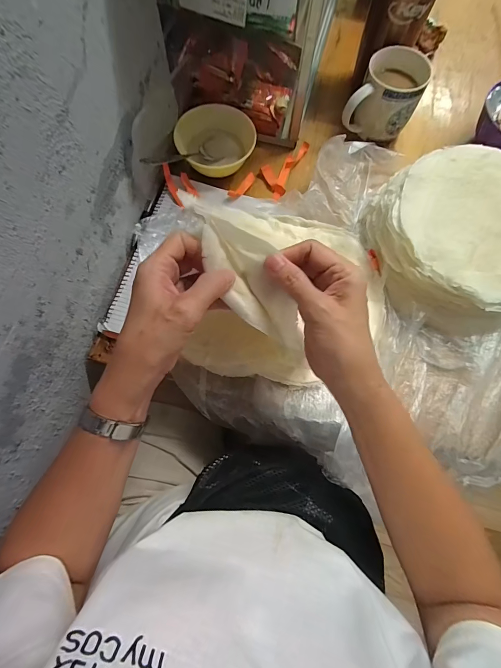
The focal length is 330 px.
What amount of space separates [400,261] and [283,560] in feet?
1.152

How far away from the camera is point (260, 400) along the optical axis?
0.398 metres

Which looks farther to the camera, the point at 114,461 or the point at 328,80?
the point at 328,80

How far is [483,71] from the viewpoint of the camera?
0.583m

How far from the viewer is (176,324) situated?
0.857 feet

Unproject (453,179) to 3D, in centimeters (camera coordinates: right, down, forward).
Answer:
(26.3, -20.1, 42.9)

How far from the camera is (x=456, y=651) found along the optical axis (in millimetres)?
238

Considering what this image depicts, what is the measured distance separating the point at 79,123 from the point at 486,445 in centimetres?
55.7

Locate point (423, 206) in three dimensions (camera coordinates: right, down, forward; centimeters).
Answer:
(21.6, -16.0, 41.4)

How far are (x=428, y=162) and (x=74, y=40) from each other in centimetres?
40.9

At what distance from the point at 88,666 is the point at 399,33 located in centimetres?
75.2

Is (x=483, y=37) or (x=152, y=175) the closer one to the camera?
(x=152, y=175)

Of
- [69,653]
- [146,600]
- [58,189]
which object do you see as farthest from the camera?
[58,189]

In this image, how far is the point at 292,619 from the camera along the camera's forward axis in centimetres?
24.1

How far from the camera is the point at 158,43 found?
1.313 feet

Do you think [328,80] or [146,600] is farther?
[328,80]

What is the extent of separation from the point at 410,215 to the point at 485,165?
0.453ft

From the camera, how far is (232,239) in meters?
0.294

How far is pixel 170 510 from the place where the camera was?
36.1 centimetres

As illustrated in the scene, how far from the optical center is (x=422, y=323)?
421 millimetres

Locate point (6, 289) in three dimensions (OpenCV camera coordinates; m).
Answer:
(-0.200, -0.037, 0.272)

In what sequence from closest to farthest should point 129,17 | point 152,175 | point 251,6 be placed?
point 129,17
point 251,6
point 152,175
